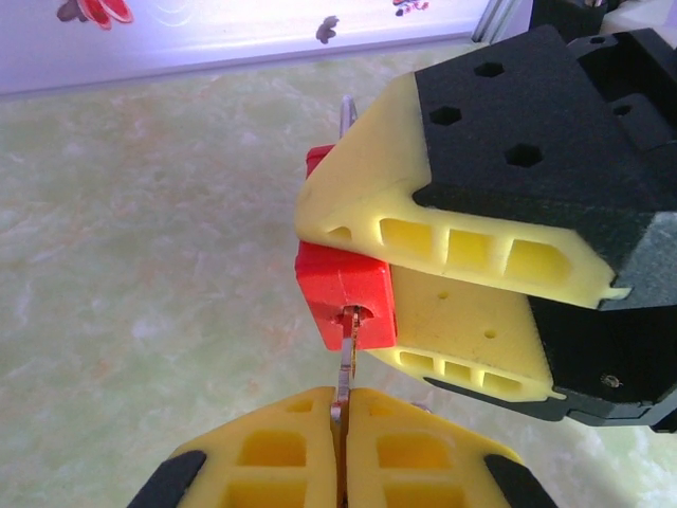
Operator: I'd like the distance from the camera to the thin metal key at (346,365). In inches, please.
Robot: 3.6 in
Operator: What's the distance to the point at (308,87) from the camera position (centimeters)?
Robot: 55.7 cm
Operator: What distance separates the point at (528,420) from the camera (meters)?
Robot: 0.384 m
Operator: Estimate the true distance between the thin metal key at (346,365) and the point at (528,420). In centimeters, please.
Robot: 36.5 cm
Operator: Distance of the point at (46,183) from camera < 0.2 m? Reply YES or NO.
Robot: NO
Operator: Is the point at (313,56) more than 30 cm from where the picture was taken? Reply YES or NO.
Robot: YES
